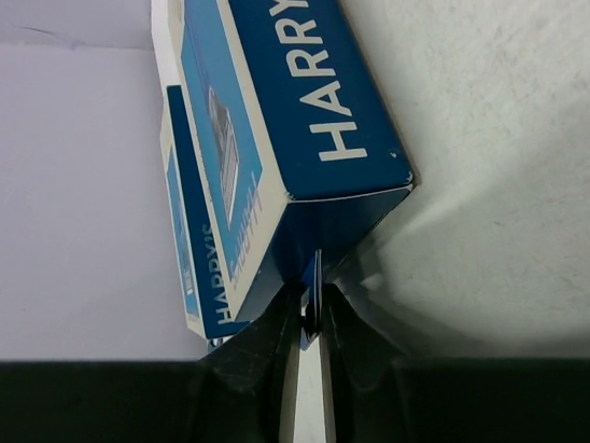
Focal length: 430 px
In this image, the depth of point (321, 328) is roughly 12.8 centimeters.
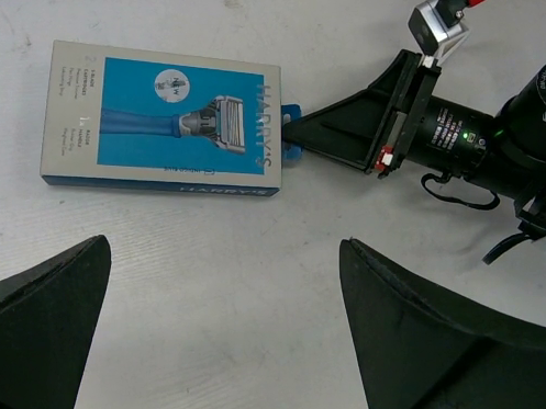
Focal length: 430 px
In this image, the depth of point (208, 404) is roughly 34.1 centimeters.
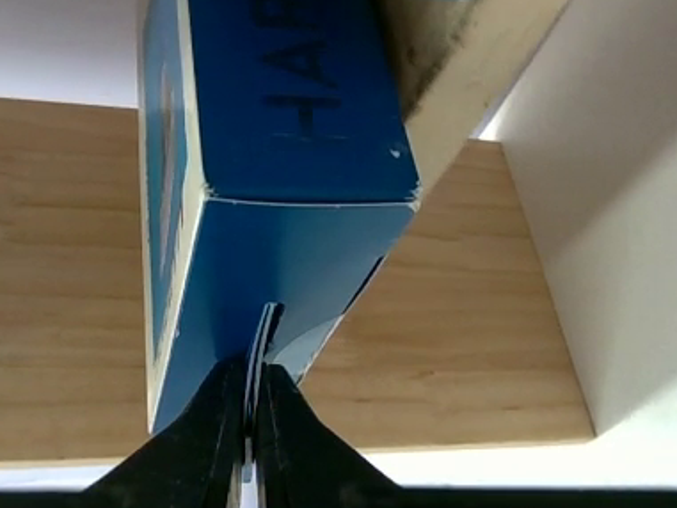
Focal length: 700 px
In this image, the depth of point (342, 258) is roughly 11.3 centimeters.
